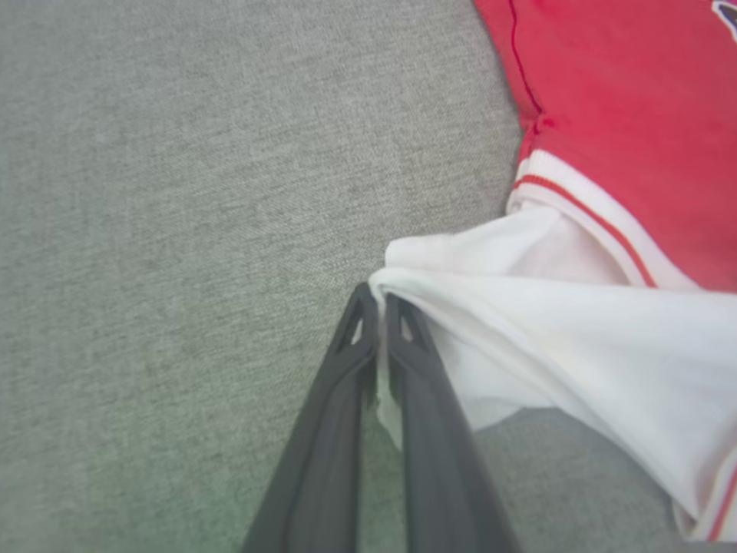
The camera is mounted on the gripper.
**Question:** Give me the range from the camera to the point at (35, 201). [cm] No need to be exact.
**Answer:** Somewhere near 13 cm.

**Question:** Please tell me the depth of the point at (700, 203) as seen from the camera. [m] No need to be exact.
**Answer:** The depth is 0.10 m.

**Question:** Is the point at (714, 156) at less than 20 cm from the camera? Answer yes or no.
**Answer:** yes

